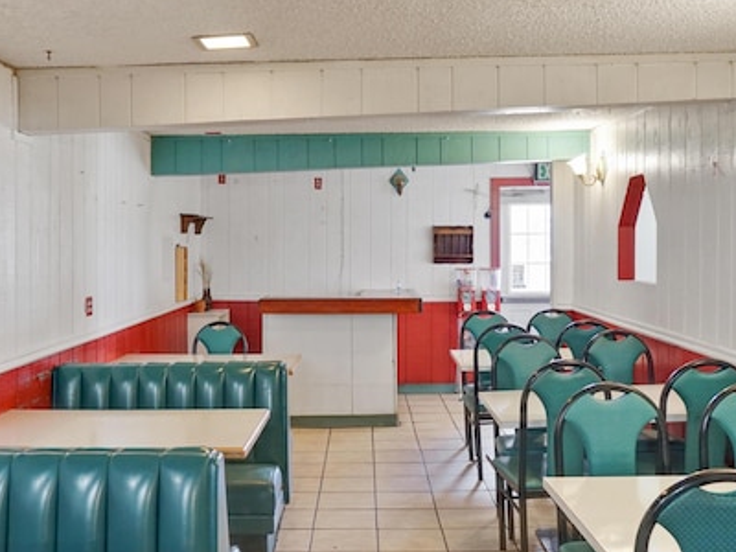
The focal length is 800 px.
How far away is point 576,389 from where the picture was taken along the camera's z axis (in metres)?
3.37

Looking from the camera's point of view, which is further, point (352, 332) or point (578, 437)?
point (352, 332)

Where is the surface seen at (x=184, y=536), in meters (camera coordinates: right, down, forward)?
(-0.49, 0.69, 2.12)

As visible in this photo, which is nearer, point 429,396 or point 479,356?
point 479,356

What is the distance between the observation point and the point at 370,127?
5.71m

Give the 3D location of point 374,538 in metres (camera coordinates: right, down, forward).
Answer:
(0.03, 1.31, 4.06)

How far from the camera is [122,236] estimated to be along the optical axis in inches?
206

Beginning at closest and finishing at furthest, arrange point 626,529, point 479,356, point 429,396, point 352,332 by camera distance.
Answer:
1. point 626,529
2. point 479,356
3. point 352,332
4. point 429,396

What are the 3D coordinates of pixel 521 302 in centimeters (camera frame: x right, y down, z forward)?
(157, 27, 844)

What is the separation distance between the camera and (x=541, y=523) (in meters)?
4.32

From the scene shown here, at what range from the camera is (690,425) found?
10.9 feet

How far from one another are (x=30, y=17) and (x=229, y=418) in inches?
68.6

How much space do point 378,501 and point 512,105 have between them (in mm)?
2337

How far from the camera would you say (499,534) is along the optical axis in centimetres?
400

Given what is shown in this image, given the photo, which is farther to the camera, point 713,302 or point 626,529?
point 713,302

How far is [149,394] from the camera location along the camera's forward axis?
3889 mm

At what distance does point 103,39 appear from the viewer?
3188 millimetres

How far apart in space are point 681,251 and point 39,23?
3.50 meters

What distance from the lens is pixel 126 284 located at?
531cm

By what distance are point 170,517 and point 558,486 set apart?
47.5 inches

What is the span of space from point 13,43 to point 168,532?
216 centimetres

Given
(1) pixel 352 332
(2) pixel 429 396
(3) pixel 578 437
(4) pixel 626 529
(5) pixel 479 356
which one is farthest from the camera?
(2) pixel 429 396

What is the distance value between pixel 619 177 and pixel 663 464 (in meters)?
3.02
